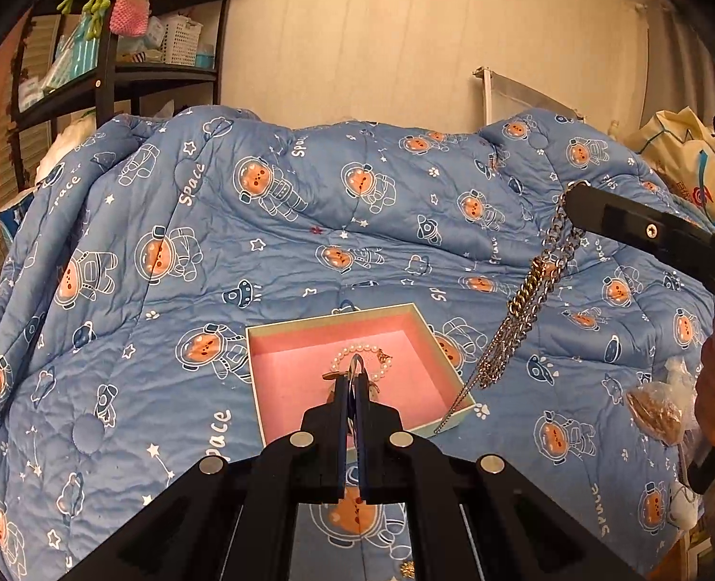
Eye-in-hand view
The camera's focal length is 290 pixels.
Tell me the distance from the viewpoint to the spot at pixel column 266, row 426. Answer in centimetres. 25.4 centimetres.
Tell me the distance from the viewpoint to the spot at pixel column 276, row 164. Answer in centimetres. 44.7 centimetres.
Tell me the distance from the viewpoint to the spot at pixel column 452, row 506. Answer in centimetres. 5.0 centimetres.
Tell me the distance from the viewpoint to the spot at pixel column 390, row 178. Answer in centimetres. 52.1 centimetres.
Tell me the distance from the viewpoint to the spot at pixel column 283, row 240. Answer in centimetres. 48.0 centimetres.
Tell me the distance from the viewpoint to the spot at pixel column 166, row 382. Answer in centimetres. 26.3 centimetres.
